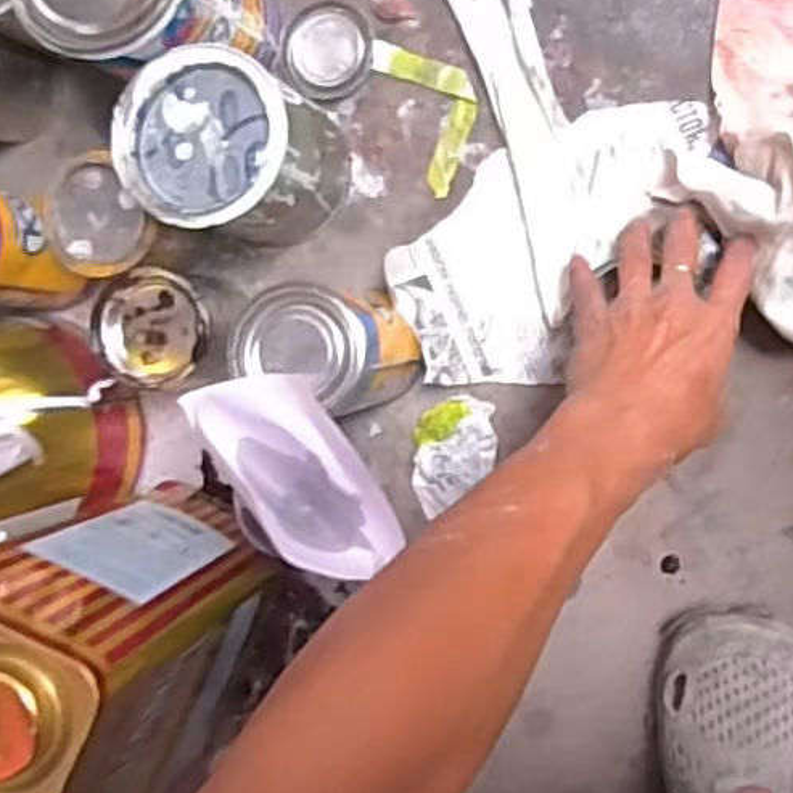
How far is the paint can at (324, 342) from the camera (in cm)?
52.6
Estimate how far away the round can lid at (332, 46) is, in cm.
60.3
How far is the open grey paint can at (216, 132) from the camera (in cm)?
55.3
